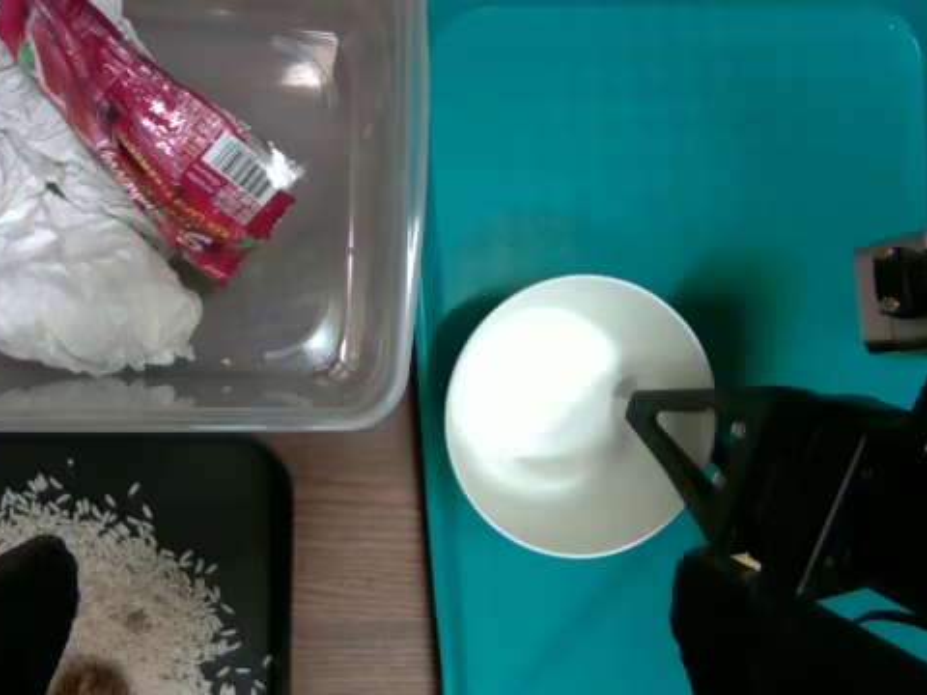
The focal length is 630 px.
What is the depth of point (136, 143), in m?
0.244
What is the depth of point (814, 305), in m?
0.329
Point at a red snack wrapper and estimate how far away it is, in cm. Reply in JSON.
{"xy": [209, 180], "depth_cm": 26.1}
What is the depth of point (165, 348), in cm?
26.0
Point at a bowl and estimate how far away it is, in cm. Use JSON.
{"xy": [582, 340], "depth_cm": 30.5}
